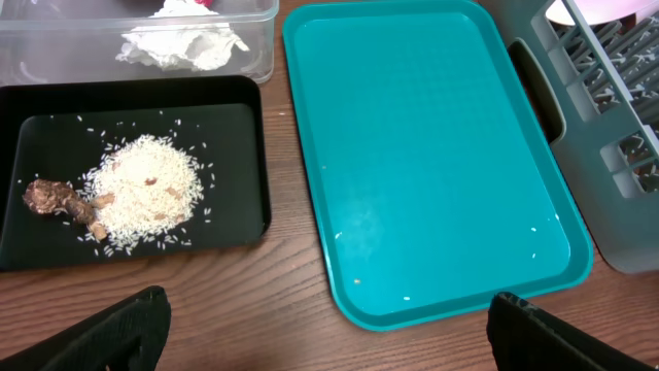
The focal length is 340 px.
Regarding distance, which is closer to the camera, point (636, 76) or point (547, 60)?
point (547, 60)

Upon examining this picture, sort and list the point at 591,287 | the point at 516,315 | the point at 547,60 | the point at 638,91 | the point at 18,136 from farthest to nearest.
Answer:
the point at 638,91 > the point at 547,60 > the point at 591,287 > the point at 18,136 > the point at 516,315

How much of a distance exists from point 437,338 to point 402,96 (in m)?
0.284

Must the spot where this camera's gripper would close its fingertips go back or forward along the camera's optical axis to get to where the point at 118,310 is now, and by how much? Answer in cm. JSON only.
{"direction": "back", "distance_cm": 2.1}

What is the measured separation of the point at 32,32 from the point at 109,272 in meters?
0.227

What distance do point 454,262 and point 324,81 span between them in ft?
0.864

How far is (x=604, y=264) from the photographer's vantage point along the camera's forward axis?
1.268ft

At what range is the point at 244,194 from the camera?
14.13 inches

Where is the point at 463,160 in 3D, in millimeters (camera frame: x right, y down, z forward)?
(162, -32, 407)

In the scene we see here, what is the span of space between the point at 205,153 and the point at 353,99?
0.617 feet

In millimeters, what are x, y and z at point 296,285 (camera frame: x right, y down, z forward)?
(-35, 100, 337)

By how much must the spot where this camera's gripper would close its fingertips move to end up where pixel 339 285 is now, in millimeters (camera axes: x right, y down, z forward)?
(10, 65, 238)

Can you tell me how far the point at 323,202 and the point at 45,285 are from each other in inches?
10.79

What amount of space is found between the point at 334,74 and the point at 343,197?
0.164 m

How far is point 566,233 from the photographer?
0.388m

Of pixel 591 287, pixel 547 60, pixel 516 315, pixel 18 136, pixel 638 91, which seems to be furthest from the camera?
pixel 638 91

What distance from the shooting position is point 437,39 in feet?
1.537

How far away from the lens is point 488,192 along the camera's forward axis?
1.301 ft

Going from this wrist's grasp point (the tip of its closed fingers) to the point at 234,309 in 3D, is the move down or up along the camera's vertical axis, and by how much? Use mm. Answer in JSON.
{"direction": "down", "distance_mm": 85}

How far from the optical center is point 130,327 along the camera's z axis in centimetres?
7.7

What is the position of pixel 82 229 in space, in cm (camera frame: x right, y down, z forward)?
(-24.3, 4.2, 32.6)

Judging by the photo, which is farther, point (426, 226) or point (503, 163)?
point (503, 163)

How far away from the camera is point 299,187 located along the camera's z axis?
1.221 ft

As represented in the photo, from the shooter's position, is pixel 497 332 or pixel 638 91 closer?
pixel 497 332

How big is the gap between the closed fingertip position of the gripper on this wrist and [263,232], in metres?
0.255

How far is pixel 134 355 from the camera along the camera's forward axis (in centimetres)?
8.1

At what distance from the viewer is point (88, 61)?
0.337 m
